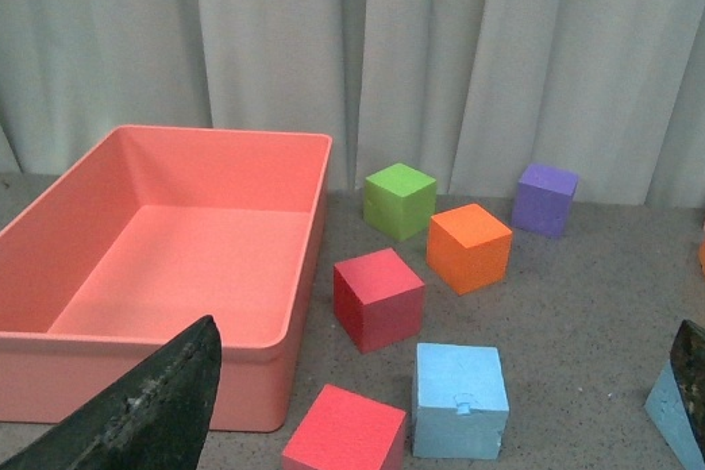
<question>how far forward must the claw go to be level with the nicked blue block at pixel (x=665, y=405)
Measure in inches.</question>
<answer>8.4</answer>
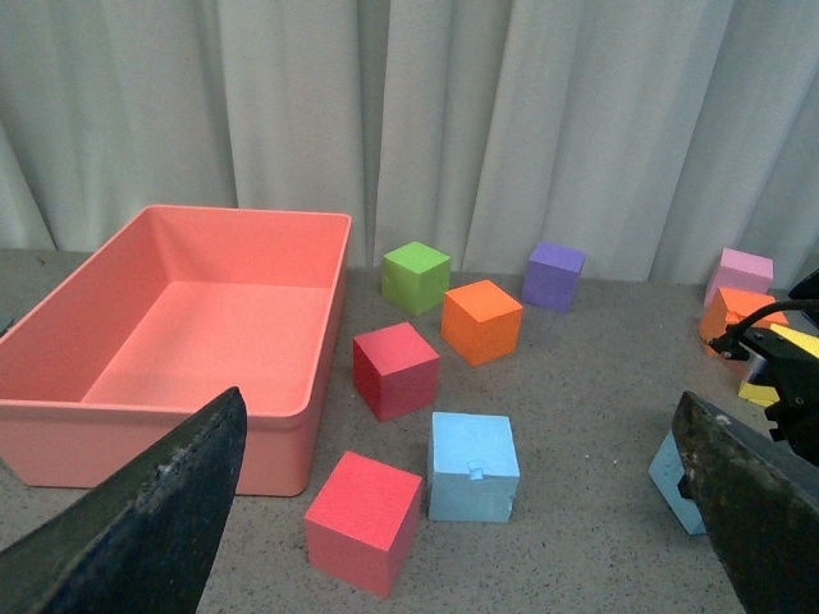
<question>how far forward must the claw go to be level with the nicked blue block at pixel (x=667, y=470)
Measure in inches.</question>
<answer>8.4</answer>
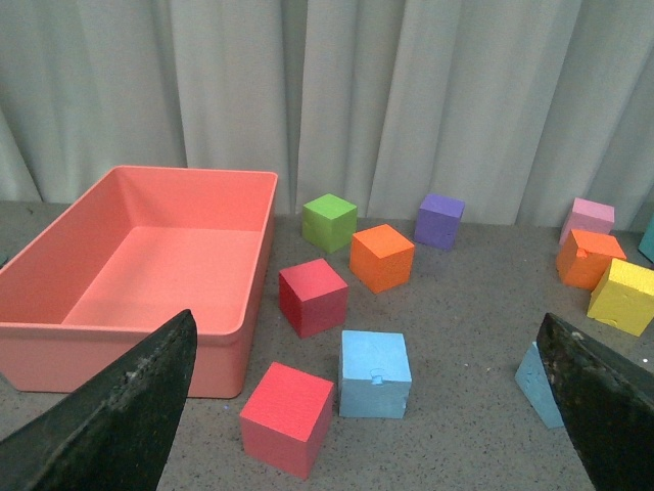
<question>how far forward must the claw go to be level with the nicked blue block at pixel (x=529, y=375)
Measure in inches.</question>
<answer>8.5</answer>
